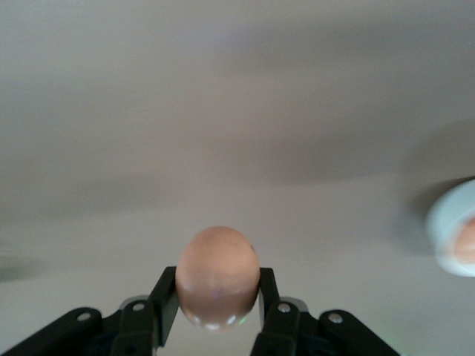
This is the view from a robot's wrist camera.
How much jaw opening does the missing egg require, in inches? Leave out the unit. -> 1.6
How far does the camera sit from the missing egg, in inches? Leave out the unit. -> 5.2
